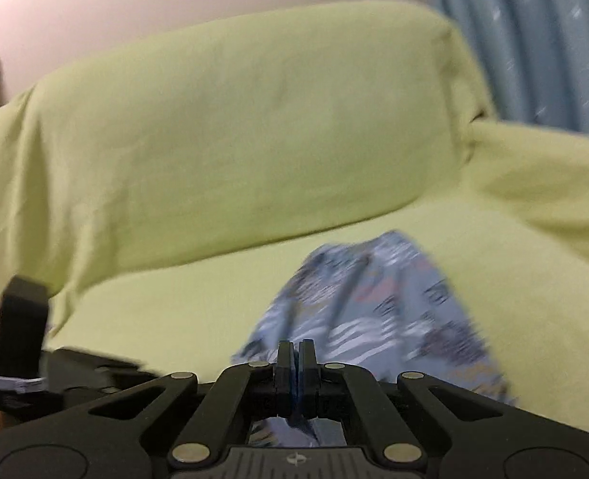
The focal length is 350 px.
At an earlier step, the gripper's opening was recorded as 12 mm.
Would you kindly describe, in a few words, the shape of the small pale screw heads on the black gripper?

Small and round

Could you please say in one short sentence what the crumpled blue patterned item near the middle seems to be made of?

It seems to be made of soft fabric.

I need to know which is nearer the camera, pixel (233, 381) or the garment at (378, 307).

pixel (233, 381)

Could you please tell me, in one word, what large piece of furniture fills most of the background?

Sofa

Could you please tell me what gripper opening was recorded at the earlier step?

12 mm

